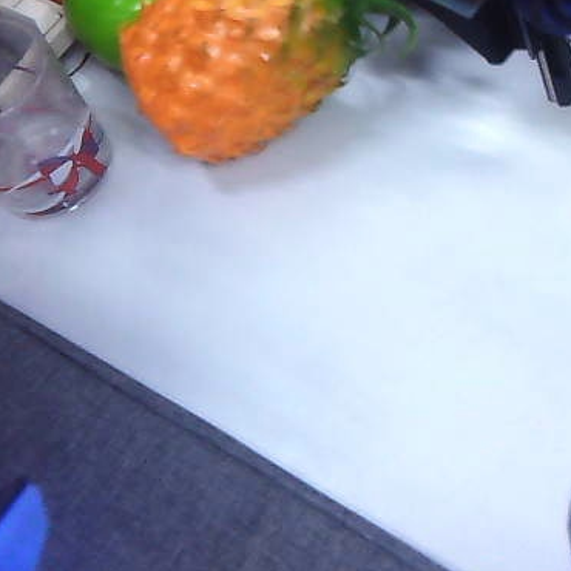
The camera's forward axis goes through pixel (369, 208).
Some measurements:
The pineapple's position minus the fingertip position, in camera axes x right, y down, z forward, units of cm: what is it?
[-4.8, -12.2, 25.0]
